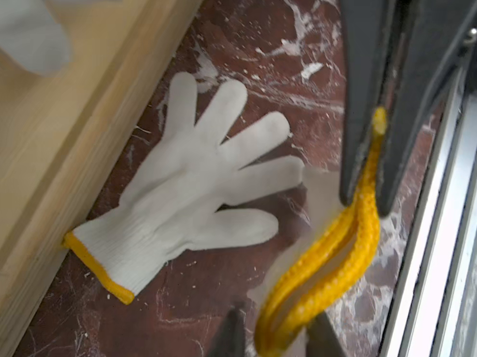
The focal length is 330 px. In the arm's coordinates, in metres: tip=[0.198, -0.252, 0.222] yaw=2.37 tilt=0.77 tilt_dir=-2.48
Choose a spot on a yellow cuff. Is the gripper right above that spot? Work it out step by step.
Yellow cuff: at (69, 242)
Going straight down, the gripper lands at: (276, 325)
Offset right in the picture ≈ -0.141 m
Offset up in the picture ≈ 0.023 m
Picture right, in the arm's axes = (cos(yaw), sin(yaw)) = (cos(2.37), sin(2.37)) = (-0.717, 0.697)
Picture up, in the arm's axes = (-sin(yaw), cos(yaw)) = (-0.697, -0.717)
Move = offset right · picture right + offset up · picture up = -0.141 · (-0.717, 0.697) + 0.023 · (-0.697, -0.717) = (0.085, -0.115) m
Target = tip + move = (0.198, -0.252) + (0.085, -0.115) = (0.283, -0.367) m
Distance to move = √(0.085² + (-0.115)²) = 0.143 m
Lined up (within 0.02 m)? 0.143 ≥ 0.02, so no
